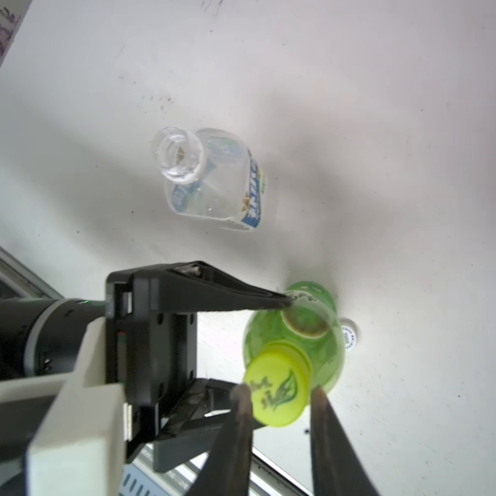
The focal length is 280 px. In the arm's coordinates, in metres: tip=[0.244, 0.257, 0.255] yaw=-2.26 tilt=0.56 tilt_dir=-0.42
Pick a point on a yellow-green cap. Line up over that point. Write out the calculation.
Yellow-green cap: pixel (277, 377)
Where the gripper would land: (286, 380)
Offset right in the picture ~ -0.004 m
Offset up in the picture ~ 0.000 m
Picture right, in the arm's axes = (cos(yaw), sin(yaw)) = (cos(-2.26), sin(-2.26)) = (-0.636, -0.772)
Picture up, in the arm's axes = (-sin(yaw), cos(yaw)) = (0.772, -0.636)
Move = offset right * picture right + offset up * picture up = -0.004 * (-0.636, -0.772) + 0.000 * (0.772, -0.636) = (0.003, 0.003) m
Target = tip + move = (0.244, 0.257) + (0.003, 0.003) = (0.247, 0.260) m
Distance to move = sqrt(0.003**2 + 0.003**2) = 0.004 m
Lined up before the move (within 0.02 m)? 0.004 < 0.02, so yes
